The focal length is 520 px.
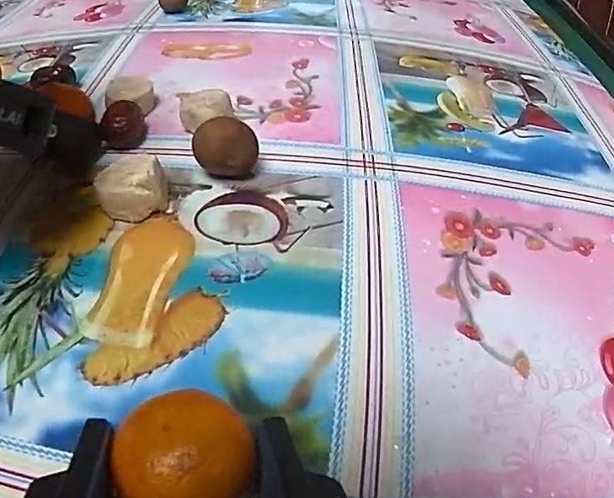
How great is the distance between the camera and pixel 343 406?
0.131m

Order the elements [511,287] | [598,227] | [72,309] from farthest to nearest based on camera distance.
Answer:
1. [598,227]
2. [511,287]
3. [72,309]

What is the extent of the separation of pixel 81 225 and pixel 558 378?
0.551 ft

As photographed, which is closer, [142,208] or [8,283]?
[8,283]

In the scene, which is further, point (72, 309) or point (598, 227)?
point (598, 227)

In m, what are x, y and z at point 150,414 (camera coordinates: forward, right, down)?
(0.098, -0.031, 0.034)

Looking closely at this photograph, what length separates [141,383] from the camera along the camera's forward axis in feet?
0.426

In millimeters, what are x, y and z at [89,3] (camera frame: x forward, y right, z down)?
(366, -164, -208)

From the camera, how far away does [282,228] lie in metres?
0.178

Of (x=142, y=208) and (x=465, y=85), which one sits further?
(x=465, y=85)

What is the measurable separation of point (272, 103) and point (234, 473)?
0.184 meters

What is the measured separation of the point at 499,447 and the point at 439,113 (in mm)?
168

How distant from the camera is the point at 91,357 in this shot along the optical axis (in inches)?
5.28

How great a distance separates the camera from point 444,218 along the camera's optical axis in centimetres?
18.9

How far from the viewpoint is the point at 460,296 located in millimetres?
162

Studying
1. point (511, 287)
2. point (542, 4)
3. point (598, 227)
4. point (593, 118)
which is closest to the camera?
point (511, 287)

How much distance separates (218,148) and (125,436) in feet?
0.382

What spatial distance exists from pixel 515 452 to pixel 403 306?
0.056 metres

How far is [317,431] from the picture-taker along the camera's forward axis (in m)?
0.125

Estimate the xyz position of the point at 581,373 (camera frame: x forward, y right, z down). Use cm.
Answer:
(14.3, 8.8, 3.5)

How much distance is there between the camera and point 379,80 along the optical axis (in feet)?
0.878

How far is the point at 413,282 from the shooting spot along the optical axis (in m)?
0.164

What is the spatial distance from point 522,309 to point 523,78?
0.636 ft
